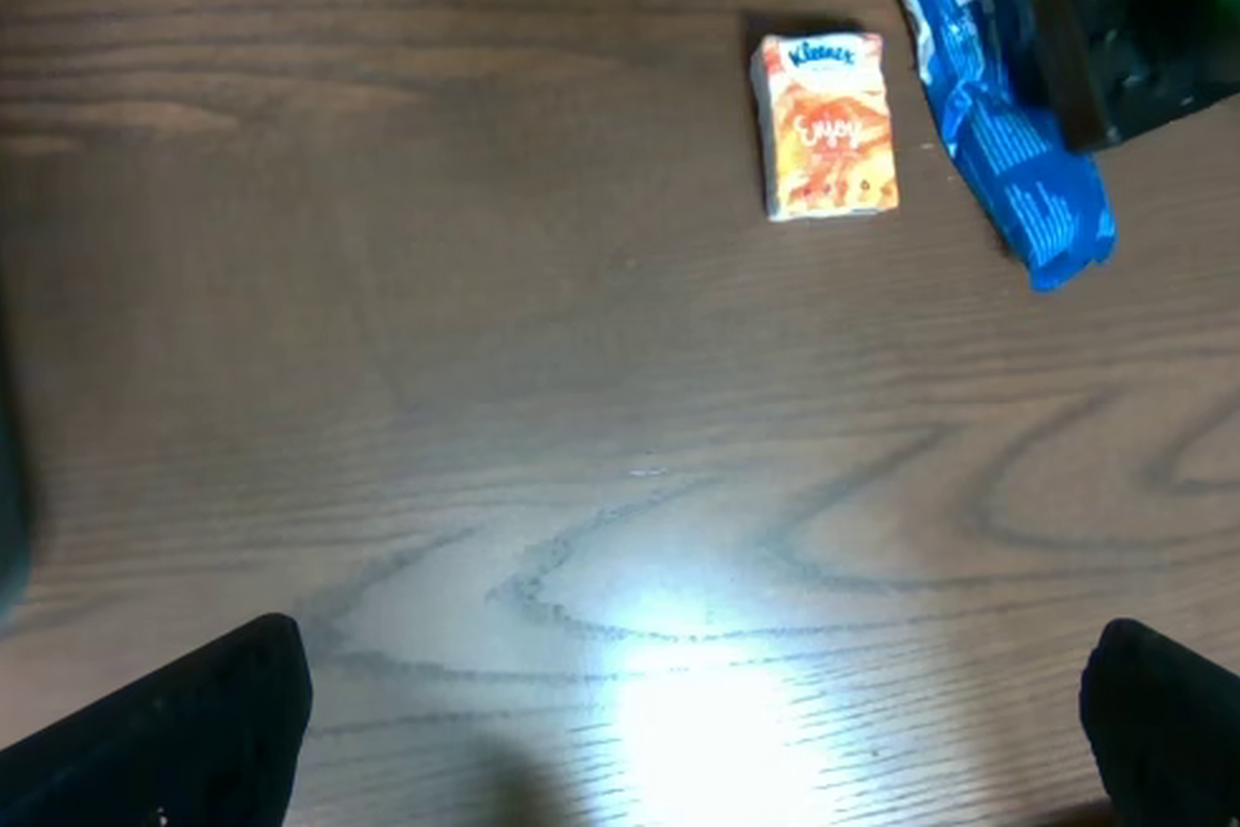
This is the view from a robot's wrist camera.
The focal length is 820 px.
check: width of the orange packet at x=817, y=71 < 3 inches? Format: JSON
Answer:
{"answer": true}
How far are the blue packet at x=1034, y=182 and the orange packet at x=817, y=71 from each other (inches)? Format: JSON
Answer:
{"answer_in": 4.2}
Estimate depth: the blue packet at x=1034, y=182. Report lengths in inches. Format: JSON
Answer:
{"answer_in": 13.9}
